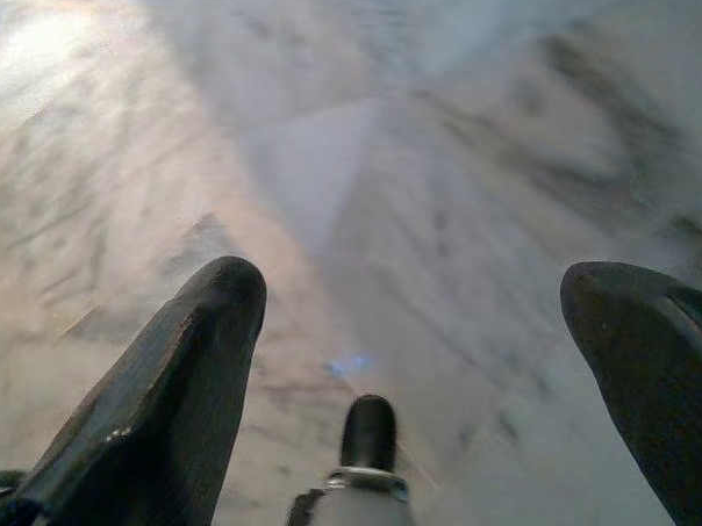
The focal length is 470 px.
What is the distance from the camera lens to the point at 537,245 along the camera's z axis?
65.0 cm

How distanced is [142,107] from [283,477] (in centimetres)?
60.4

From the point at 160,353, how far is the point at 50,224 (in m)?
0.787

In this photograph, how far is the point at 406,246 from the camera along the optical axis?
66.1cm

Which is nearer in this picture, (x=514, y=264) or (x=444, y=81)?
(x=514, y=264)

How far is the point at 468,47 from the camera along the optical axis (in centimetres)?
81.4

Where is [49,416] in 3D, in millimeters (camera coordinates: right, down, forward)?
(-437, 222, 683)

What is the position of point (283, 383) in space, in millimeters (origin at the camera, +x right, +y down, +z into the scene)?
(-94, 167, 654)

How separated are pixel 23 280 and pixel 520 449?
0.757 meters

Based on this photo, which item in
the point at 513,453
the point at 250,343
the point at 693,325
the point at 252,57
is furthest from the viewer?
the point at 252,57

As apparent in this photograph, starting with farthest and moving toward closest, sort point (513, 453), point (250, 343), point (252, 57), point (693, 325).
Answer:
point (252, 57) > point (513, 453) > point (250, 343) > point (693, 325)

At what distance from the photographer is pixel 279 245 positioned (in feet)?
2.217

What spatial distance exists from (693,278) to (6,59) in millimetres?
1132

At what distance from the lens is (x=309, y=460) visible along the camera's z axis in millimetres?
640

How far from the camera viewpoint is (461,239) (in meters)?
0.656

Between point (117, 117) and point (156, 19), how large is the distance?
19.2 cm

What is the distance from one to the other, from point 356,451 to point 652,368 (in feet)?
1.886

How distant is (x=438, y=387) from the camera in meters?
0.638

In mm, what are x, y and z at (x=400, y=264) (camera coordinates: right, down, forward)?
(69, 2, 659)

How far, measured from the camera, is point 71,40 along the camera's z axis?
0.789 metres

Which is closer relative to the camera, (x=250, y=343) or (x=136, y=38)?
(x=250, y=343)

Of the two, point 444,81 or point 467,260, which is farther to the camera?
point 444,81

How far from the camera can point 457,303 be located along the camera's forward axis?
64.7 cm
